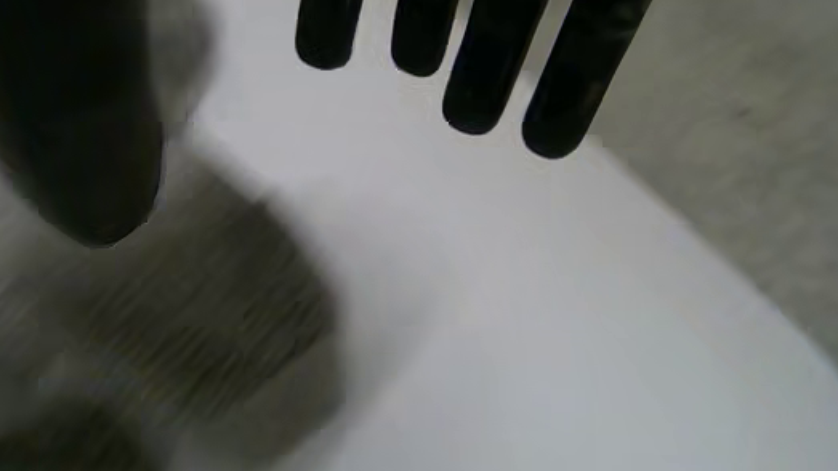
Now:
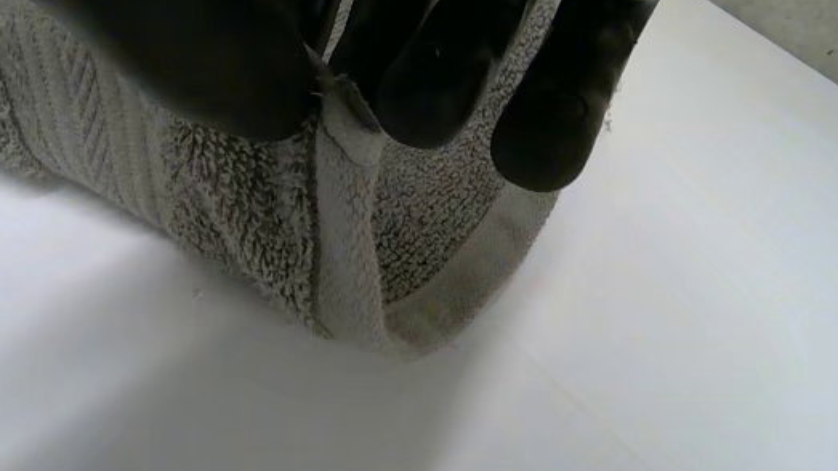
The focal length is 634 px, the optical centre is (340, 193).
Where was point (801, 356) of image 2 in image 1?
out of view
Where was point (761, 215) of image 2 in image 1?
[546, 357]
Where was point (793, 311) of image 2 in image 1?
[550, 466]
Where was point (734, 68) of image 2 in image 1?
[563, 184]
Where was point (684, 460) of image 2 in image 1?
out of view
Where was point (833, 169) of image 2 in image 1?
[630, 295]
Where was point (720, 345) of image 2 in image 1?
out of view
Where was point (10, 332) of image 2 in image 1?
out of view
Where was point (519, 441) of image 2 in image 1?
out of view
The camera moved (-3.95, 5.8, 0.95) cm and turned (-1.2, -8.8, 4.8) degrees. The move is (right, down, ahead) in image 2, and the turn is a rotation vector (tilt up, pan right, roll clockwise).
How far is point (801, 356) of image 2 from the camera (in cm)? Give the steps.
Match in image 1: out of view, so can't triangulate
Depth by eye: about 23.7 cm
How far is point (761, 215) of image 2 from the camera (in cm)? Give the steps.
Match in image 1: (546, 357)
Lens distortion: small
Corrected for the turn = (546, 357) rotated by (1.2, 8.8, -4.8) degrees = (672, 330)
Disparity in y = 330 - 215 = 115 px
Pixels from centre = 330 - 193 = 137 px
Depth = (focal length * move down - pixels from centre * move ahead) / disparity = (634 * 5.8 - 137 * 0.95) / 115 = (3677.2 - 130.15) / 115 = 3547.05 / 115 = 30.8 cm
